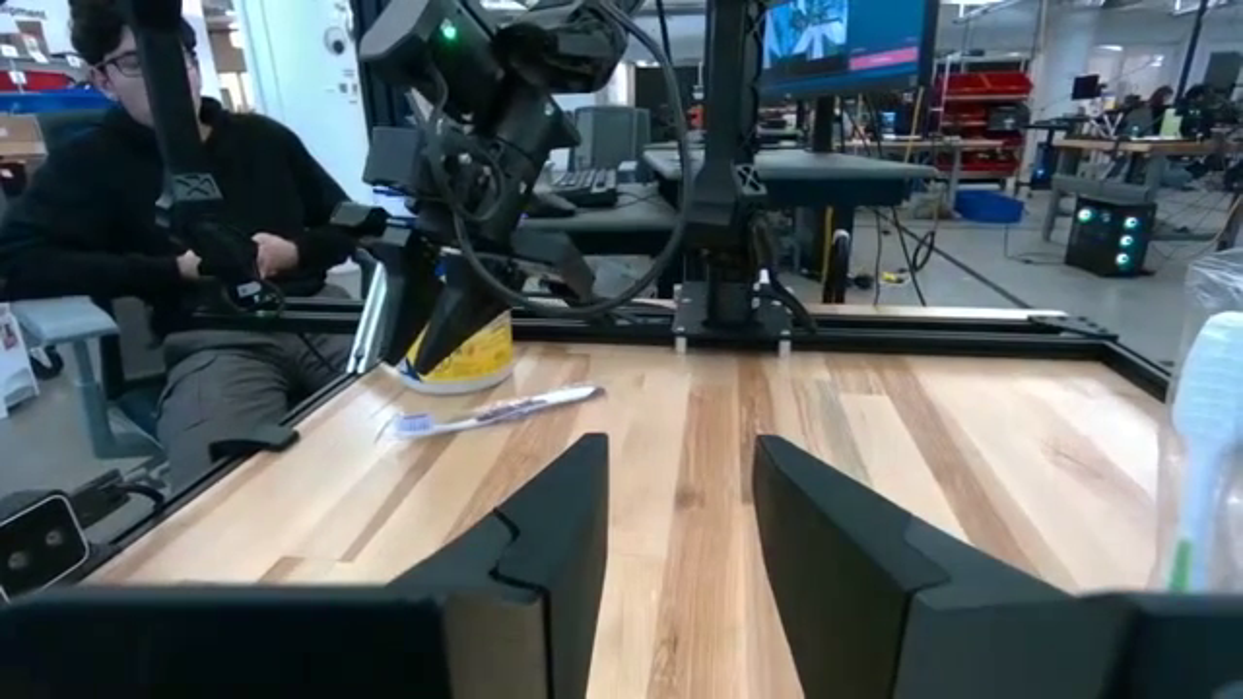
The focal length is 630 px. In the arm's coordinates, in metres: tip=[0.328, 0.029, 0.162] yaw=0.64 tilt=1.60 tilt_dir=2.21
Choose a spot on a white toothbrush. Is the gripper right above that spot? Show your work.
White toothbrush: pixel (1210, 381)
Where the gripper would land: below the image
Gap right in the image ≈ 0.128 m
Gap up in the image ≈ 0.040 m
Image right, in the arm's axes = (cos(yaw), sin(yaw)) = (cos(0.64), sin(0.64)) = (0.802, 0.597)
Image up, in the arm's axes = (-sin(yaw), cos(yaw)) = (-0.597, 0.802)
Move = gap right × image right + gap up × image up = 0.128 × (0.802, 0.597) + 0.040 × (-0.597, 0.802) = (0.079, 0.108) m
Goal = tip + move = (0.328, 0.029) + (0.079, 0.108) = (0.407, 0.137) m
Distance to move = √(0.079² + 0.108²) = 0.134 m
Lined up (within 0.02 m)? 0.134 ≥ 0.02, so no
